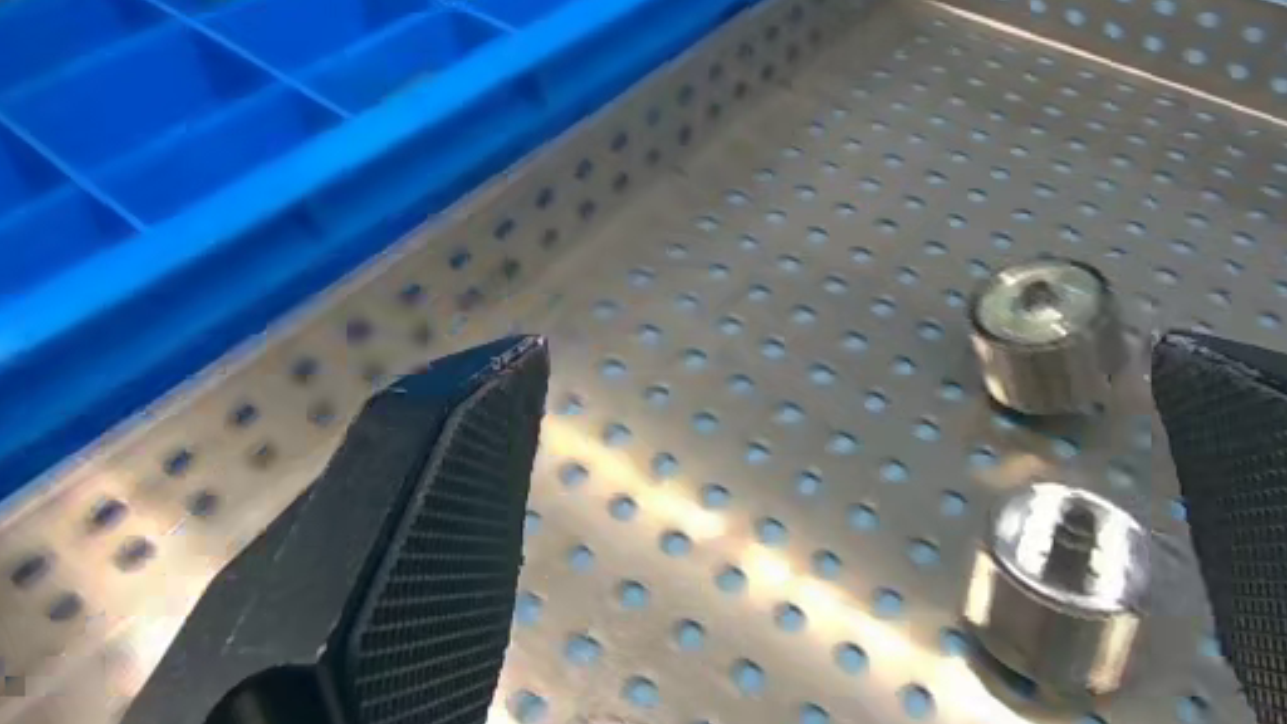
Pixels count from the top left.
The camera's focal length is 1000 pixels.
- Could a parallel gripper set to 0.06 metres close around the metal roller at <1046, 330>?
- Yes
- i need the depth for the metal roller at <1046, 330>
In meters, please. No need to be exact. Answer in a sentence.
- Relative to the camera, the metal roller at <1046, 330> sits at a depth of 0.24 metres.
